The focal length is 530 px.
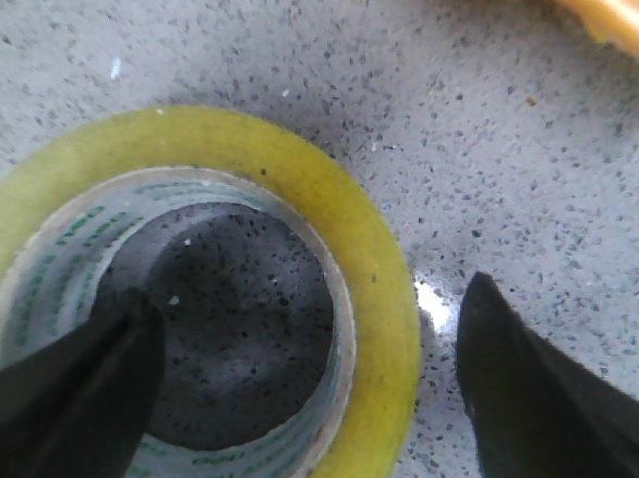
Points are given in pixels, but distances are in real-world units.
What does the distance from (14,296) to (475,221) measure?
130 mm

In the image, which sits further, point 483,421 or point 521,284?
point 521,284

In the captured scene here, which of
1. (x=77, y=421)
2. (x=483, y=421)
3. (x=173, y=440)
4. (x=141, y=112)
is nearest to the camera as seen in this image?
(x=77, y=421)

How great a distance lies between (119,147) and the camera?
0.410ft

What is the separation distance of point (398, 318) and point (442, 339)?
5.3 centimetres

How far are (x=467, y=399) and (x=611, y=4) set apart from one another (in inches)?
3.37

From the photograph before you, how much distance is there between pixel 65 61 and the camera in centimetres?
17.4

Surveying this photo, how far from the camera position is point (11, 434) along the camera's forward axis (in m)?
0.066

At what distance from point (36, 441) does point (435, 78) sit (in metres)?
0.150

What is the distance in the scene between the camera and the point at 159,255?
17.1 centimetres

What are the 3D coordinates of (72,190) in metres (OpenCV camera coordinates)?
(-0.057, -0.011, 0.124)

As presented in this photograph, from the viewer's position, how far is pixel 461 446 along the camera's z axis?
0.167 metres

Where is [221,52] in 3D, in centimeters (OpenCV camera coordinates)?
(-3.2, -6.1, 17.4)

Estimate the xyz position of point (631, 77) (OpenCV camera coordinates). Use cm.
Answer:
(10.2, -5.3, 17.4)

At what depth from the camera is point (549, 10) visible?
0.575ft

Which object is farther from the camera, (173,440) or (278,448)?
(173,440)

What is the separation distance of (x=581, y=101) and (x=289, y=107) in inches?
3.75

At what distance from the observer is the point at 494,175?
0.564 feet

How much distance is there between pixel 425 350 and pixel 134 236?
9.9cm

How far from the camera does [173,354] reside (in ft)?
0.553

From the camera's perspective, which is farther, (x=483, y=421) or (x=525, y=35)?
(x=525, y=35)

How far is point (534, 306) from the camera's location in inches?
6.67

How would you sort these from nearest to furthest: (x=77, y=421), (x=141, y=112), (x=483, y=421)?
(x=77, y=421) < (x=483, y=421) < (x=141, y=112)
